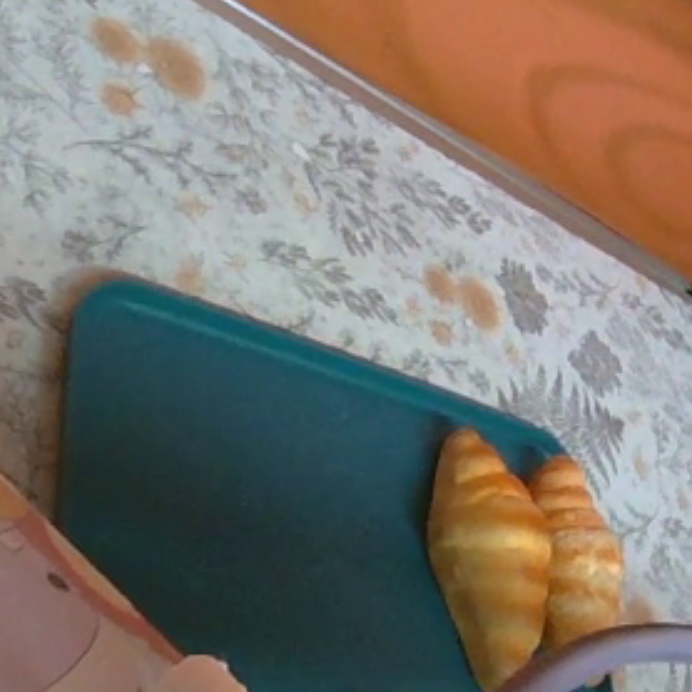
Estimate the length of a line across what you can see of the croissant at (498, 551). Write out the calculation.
Physical size: about 6.6 cm
Opposite edges: (436, 575), (548, 533)
Apparent size = sqrt((548 - 436)^2 + (575 - 533)^2) = 120 px
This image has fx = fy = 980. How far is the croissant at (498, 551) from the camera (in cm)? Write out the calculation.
Distance = focal length * physical size / apparent size = 980 * 6.6 / 120 = 53.9 cm
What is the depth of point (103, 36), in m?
0.524
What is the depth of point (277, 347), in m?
0.524
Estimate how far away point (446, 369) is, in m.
0.627
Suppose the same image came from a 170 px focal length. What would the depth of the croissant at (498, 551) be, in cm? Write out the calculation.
Distance = focal length * physical size / apparent size = 170 * 6.6 / 120 = 9.3 cm
